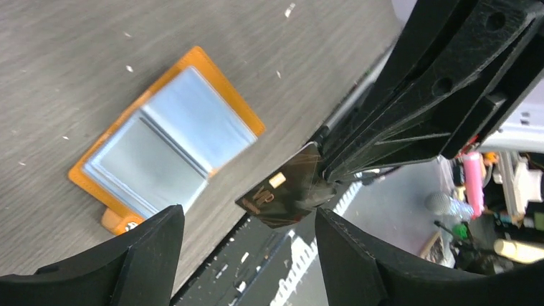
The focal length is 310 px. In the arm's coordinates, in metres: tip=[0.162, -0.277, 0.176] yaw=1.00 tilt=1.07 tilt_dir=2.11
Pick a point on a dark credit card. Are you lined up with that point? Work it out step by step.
Dark credit card: pixel (292, 191)
Spot straight below the gripper: (136, 198)
Offset right in the picture ≈ 0.037 m
Offset up in the picture ≈ 0.009 m
Picture right, in the arm's axes = (cos(yaw), sin(yaw)) = (cos(1.00), sin(1.00)) = (0.540, 0.841)
Picture up, in the arm's axes = (-sin(yaw), cos(yaw)) = (-0.841, 0.540)
Move = offset right * picture right + offset up * picture up = 0.037 * (0.540, 0.841) + 0.009 * (-0.841, 0.540) = (0.012, 0.036) m
Goal = tip + move = (0.162, -0.277) + (0.012, 0.036) = (0.174, -0.241) m
Distance to move = sqrt(0.012^2 + 0.036^2) = 0.038 m
Lined up (within 0.02 m)? 0.038 >= 0.02, so no
